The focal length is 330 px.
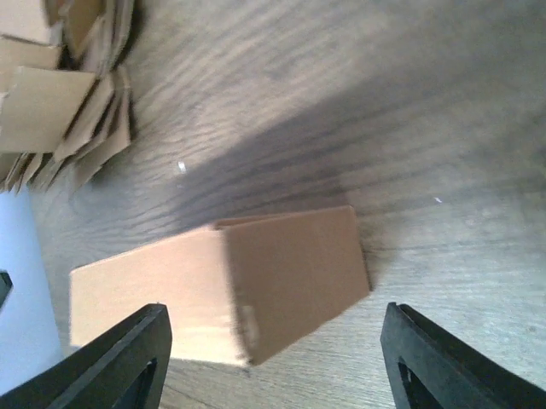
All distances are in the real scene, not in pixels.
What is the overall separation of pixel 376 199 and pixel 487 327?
76mm

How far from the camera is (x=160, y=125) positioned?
298mm

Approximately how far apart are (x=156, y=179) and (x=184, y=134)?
64mm

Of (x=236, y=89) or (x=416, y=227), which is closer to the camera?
(x=416, y=227)

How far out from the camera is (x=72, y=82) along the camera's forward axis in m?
0.30

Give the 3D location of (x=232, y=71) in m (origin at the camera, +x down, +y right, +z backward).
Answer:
(-0.093, -0.027, -0.230)

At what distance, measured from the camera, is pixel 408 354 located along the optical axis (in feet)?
0.24

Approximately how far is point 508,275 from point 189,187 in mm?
226

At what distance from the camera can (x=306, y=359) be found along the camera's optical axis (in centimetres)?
22.3

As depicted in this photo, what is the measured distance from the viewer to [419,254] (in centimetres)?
16.4

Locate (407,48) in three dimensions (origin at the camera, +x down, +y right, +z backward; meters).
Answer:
(-0.073, 0.064, -0.154)

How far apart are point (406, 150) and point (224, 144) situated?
13.2 cm

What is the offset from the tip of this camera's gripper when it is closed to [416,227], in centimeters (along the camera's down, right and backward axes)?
(-2.3, 7.0, -6.8)

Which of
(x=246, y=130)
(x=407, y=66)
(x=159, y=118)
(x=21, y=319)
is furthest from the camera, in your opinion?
(x=21, y=319)

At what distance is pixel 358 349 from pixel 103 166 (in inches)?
13.44

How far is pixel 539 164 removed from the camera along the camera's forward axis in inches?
5.07

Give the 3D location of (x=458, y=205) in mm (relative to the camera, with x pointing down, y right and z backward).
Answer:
(1, 85, -150)

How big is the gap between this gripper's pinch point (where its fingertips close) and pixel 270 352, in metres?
0.03

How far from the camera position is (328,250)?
0.16m

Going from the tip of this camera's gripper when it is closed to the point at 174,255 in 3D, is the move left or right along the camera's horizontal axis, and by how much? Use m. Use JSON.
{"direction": "left", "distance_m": 0.042}

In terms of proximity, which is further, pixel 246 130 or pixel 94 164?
pixel 94 164

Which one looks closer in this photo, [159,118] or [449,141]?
[449,141]

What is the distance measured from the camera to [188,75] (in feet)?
0.86

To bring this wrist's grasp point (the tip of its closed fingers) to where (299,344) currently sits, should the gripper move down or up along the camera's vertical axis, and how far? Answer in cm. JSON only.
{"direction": "down", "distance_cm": 6.1}

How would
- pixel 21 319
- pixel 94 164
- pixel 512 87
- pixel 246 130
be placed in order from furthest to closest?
pixel 21 319 → pixel 94 164 → pixel 246 130 → pixel 512 87

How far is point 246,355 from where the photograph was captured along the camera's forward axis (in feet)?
0.38

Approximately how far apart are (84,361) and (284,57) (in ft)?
0.61
